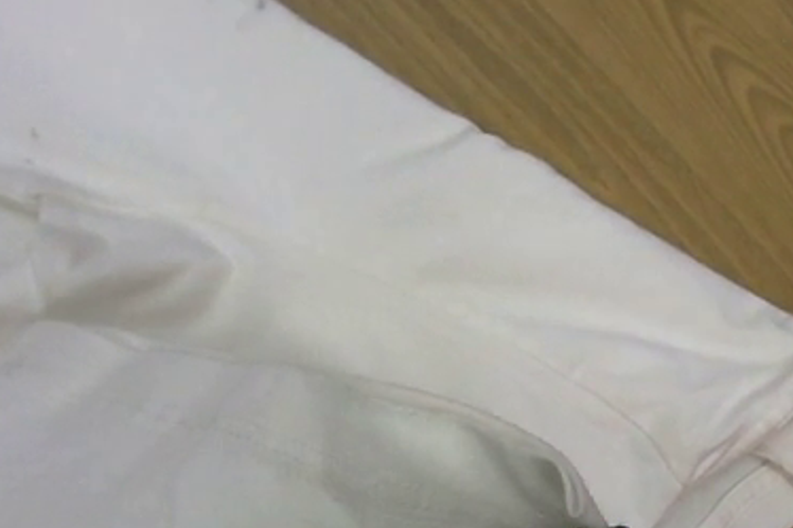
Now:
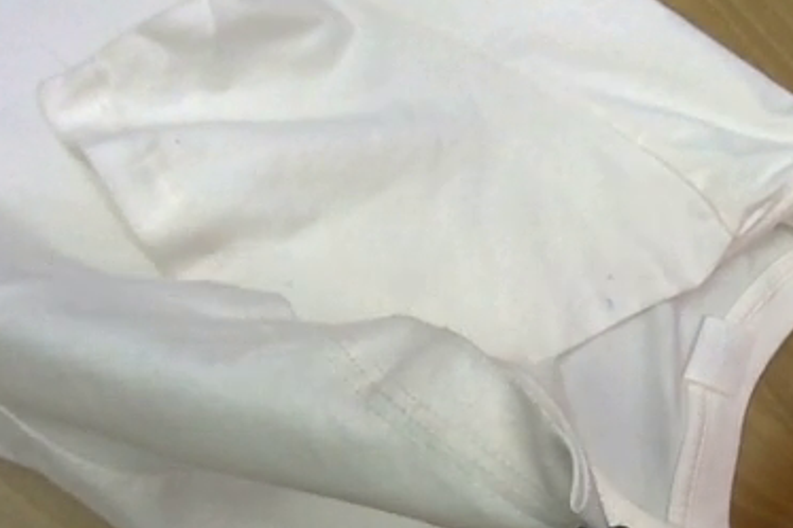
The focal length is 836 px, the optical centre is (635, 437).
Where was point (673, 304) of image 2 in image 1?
out of view
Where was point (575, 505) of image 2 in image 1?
moved
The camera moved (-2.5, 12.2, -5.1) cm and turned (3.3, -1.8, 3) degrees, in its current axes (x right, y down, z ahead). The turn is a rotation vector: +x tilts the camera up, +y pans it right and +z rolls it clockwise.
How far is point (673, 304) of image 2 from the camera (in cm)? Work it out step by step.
In image 1: out of view, so can't triangulate
Depth ≈ 35.4 cm
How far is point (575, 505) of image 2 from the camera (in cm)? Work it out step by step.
In image 1: it moved, so can't triangulate
Depth ≈ 14.6 cm
